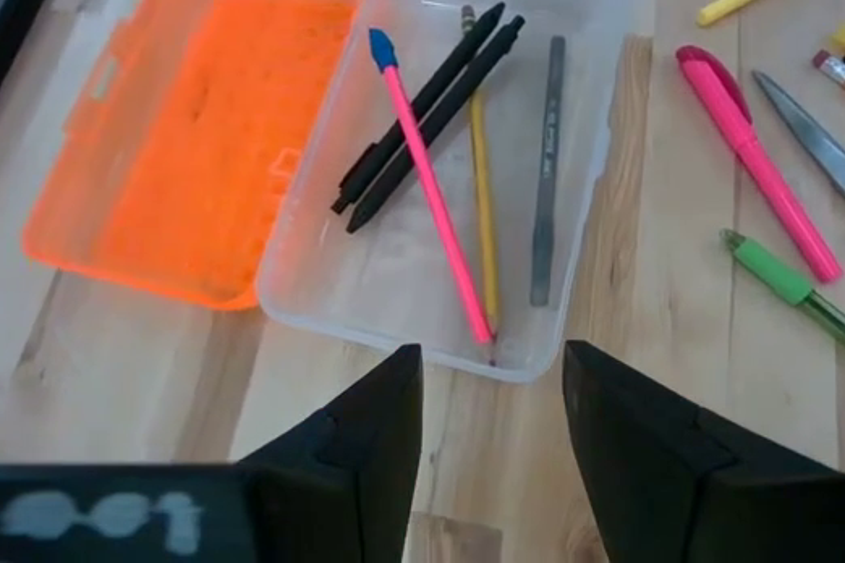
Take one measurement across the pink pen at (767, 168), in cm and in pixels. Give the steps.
Physical size ≈ 13.6 cm
Edge pixels: (689, 46), (837, 278)
Size in pixels = √((837 - 689)² + (278 - 46)²) = 275 px
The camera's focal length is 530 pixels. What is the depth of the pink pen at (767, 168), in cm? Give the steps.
Distance from the camera = focal length × physical size / size in pixels = 530 × 13.6 / 275 = 26.2 cm
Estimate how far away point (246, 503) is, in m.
0.035
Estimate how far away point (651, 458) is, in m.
0.070
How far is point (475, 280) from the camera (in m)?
0.252
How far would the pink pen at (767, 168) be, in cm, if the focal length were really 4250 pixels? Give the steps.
Distance from the camera = focal length × physical size / size in pixels = 4250 × 13.6 / 275 = 210.2 cm
